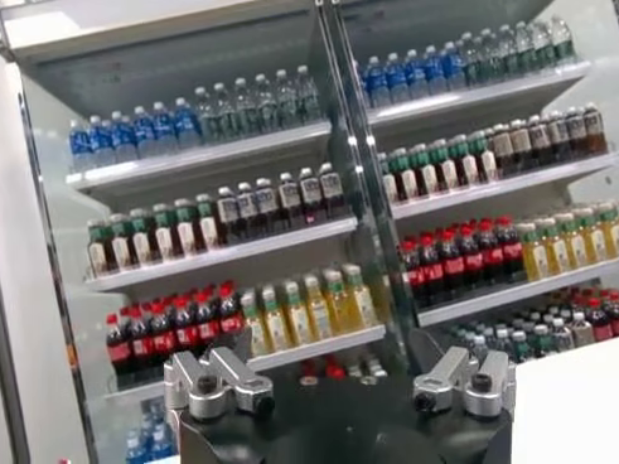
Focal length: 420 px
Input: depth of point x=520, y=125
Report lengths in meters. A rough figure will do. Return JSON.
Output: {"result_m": 1.4}
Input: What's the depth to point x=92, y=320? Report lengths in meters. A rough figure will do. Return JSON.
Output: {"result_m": 1.3}
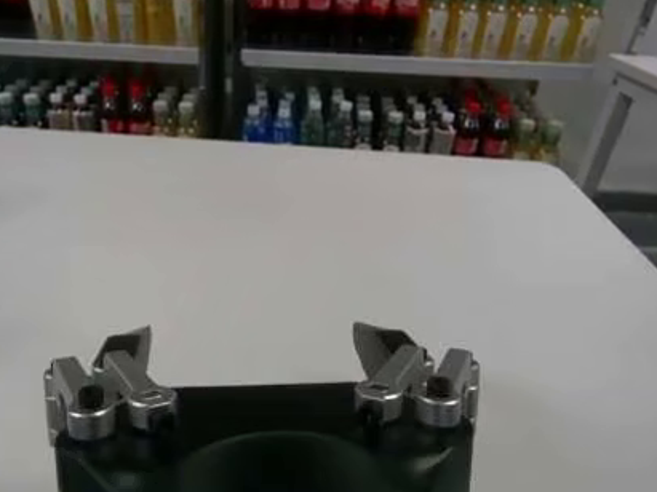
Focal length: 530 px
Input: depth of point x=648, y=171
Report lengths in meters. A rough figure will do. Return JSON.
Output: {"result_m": 2.3}
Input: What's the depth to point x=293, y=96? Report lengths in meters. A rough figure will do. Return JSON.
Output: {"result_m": 1.5}
